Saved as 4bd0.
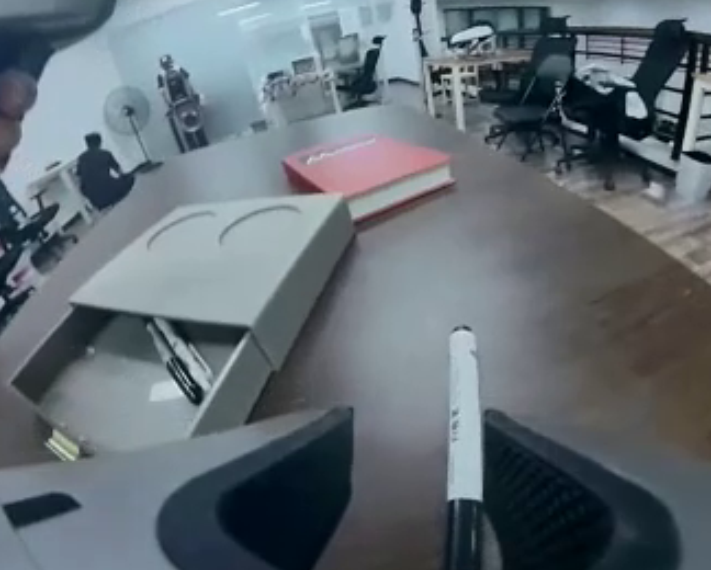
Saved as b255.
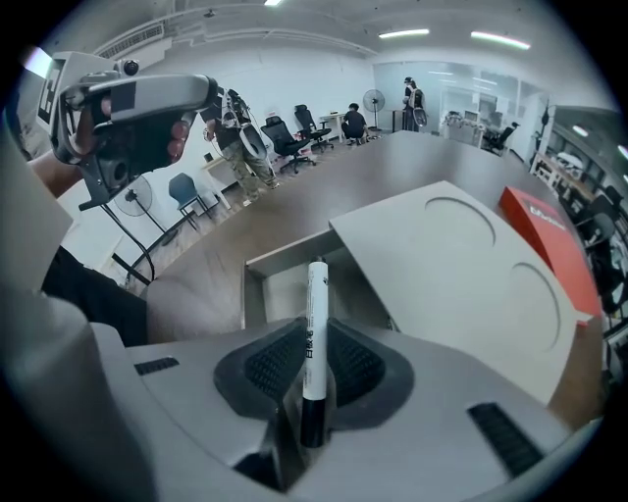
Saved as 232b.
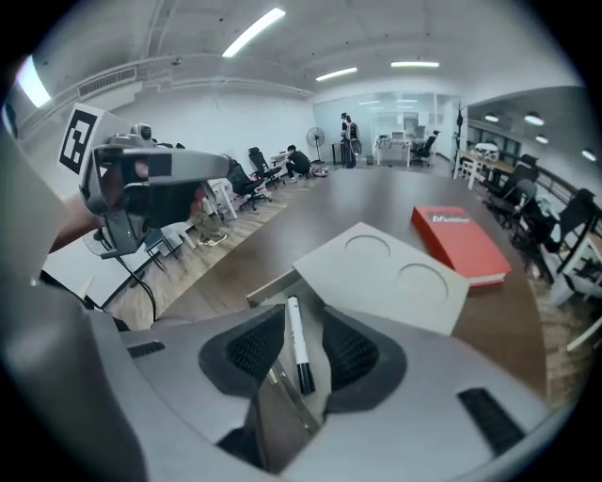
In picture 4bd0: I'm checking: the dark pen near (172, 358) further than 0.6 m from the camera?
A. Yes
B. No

B

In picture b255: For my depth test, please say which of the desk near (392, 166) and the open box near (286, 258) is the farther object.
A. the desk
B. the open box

A

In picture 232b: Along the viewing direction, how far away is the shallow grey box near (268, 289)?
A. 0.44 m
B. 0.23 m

B

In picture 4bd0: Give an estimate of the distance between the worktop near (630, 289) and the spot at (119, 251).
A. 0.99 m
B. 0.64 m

B

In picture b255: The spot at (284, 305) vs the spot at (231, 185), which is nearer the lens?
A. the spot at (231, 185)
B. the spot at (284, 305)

B

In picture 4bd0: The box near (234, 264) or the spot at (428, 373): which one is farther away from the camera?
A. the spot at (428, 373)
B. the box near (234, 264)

B

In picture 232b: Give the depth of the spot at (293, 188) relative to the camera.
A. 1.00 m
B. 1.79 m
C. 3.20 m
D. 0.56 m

C

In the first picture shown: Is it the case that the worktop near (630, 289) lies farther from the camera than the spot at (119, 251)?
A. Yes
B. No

B

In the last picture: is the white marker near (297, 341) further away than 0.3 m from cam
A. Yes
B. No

B

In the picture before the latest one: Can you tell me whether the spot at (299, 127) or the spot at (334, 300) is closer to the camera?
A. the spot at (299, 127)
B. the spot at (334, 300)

B

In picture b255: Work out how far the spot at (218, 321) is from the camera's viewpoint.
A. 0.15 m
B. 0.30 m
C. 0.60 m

A

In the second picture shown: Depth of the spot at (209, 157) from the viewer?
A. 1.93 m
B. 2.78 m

A

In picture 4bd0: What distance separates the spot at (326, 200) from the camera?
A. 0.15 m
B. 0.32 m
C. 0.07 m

B

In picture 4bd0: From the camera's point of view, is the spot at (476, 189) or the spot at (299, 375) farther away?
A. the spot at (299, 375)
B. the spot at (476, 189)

B

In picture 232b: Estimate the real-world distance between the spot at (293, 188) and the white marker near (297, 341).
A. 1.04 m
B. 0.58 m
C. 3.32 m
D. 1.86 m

C

